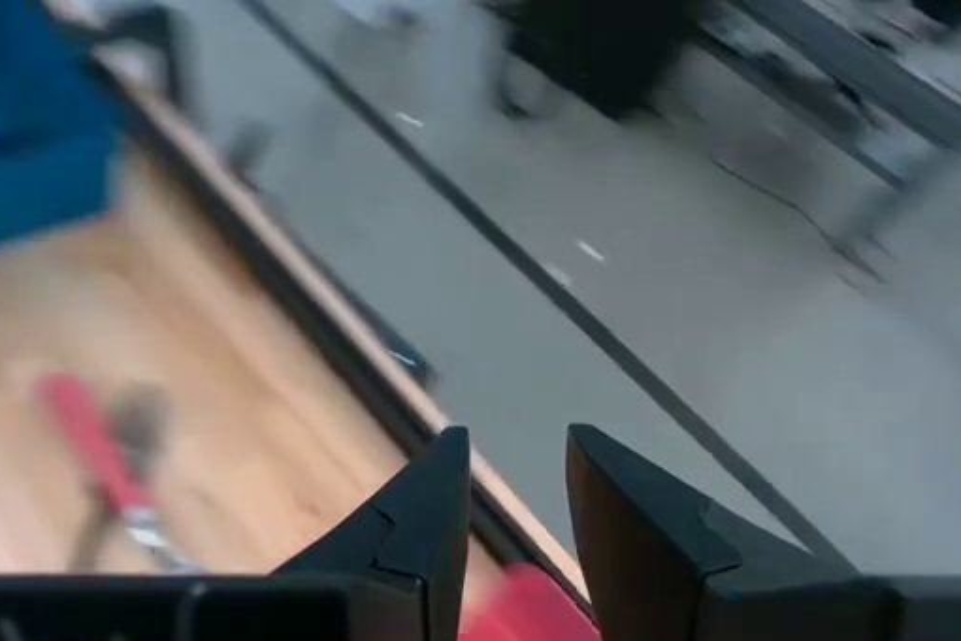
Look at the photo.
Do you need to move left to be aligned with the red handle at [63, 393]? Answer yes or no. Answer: Yes.
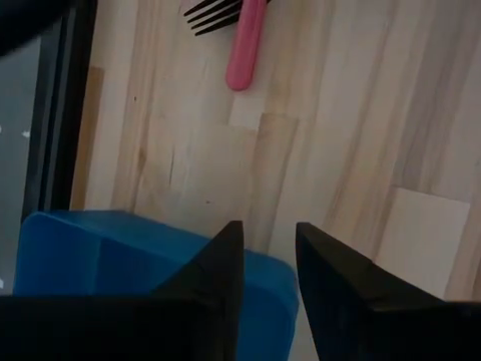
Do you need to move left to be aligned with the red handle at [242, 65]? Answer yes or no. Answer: Yes.
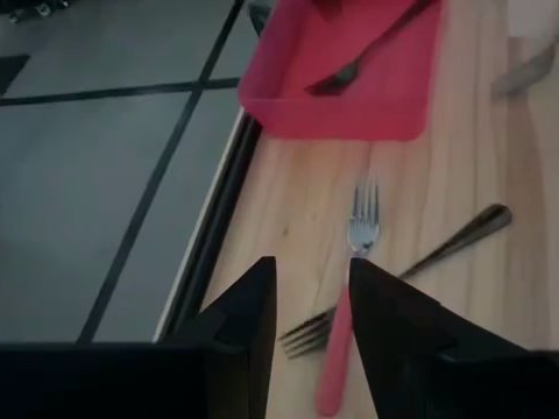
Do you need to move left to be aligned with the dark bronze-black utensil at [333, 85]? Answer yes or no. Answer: No.
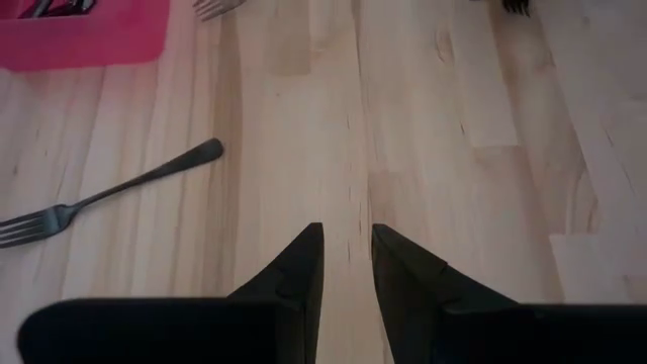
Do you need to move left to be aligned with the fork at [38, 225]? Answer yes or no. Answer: Yes.
